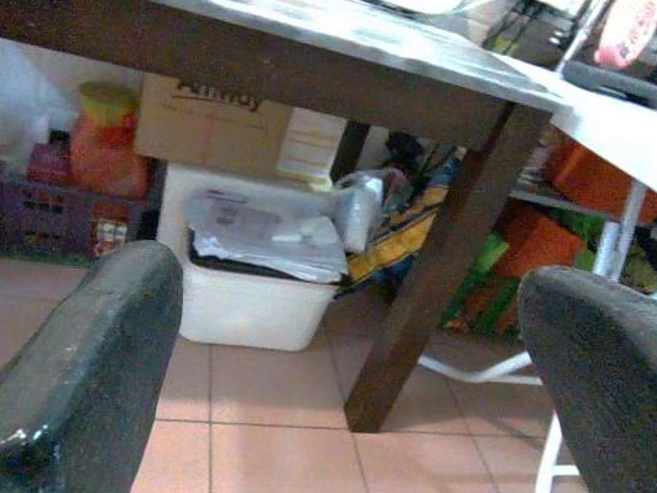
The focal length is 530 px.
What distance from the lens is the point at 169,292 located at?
0.09 m

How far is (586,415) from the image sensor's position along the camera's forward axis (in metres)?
0.08

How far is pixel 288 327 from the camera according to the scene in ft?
3.59

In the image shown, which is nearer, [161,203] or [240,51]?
[240,51]

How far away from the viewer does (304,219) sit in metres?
1.08

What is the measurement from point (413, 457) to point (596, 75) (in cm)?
75.4

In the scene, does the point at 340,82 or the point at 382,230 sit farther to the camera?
the point at 382,230

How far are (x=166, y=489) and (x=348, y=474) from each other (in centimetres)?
31.2

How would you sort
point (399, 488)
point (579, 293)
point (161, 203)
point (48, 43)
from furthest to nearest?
point (161, 203)
point (399, 488)
point (48, 43)
point (579, 293)

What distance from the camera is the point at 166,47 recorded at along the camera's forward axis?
1.799 feet

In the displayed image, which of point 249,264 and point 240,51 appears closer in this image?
point 240,51

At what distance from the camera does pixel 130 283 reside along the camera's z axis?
3.05 inches

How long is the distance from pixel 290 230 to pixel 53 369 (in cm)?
98.7

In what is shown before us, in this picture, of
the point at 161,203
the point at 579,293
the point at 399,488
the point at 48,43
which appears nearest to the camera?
the point at 579,293

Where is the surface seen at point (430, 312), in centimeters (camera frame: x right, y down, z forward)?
(16.8, 10.8, 87.1)

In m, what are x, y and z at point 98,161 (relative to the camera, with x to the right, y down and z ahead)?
(-0.476, -0.176, 1.071)

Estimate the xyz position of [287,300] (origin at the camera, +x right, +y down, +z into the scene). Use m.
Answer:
(-0.082, 0.107, 1.044)

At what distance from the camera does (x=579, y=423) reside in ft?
0.28

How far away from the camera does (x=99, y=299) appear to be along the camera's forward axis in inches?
2.86

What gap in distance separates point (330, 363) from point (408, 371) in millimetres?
241

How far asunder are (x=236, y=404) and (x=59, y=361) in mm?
975

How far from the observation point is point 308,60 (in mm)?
577

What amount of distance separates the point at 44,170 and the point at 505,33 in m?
1.04
